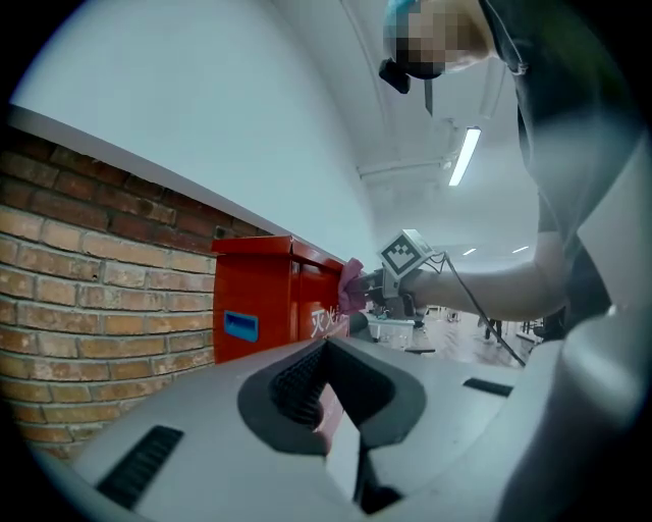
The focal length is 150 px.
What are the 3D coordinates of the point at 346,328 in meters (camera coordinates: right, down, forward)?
(0.065, 0.199, 0.434)

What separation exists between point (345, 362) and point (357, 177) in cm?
215.3

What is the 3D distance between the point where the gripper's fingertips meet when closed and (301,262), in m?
0.126

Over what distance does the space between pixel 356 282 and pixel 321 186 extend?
0.753m

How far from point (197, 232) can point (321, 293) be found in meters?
0.425

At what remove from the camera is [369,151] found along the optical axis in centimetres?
182.9

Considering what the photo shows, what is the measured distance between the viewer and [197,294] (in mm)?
384

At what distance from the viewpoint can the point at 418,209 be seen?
297.9 cm

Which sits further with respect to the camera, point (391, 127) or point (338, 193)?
point (391, 127)

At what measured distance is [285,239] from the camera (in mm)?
183

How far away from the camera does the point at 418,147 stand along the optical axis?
5.323ft

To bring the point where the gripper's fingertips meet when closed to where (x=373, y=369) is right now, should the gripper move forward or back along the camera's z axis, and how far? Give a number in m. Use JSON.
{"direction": "back", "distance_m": 0.042}

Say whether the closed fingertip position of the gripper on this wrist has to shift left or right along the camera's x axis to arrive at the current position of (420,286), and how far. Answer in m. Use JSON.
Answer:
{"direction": "right", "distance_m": 0.161}

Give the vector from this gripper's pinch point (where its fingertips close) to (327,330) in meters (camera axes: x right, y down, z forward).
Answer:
(-0.003, 0.085, 0.184)

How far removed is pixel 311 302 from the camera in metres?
0.238

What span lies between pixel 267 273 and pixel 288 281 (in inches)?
1.44

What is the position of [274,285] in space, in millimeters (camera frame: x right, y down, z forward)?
(-67, 32, 199)

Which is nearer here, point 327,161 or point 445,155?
point 327,161

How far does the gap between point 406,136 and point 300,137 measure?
5.620 ft

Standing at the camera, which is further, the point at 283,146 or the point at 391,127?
the point at 391,127

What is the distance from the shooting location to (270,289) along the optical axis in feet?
0.659

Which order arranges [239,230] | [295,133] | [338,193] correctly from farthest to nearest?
[338,193] > [295,133] > [239,230]

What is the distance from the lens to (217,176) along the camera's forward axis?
12.56 inches

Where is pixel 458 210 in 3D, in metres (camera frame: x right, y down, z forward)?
(2.764, -1.058, 2.518)

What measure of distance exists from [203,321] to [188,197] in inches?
15.04

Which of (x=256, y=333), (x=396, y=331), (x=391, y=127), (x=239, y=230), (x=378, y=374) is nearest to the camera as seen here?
(x=378, y=374)

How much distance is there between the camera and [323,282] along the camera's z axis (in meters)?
0.281
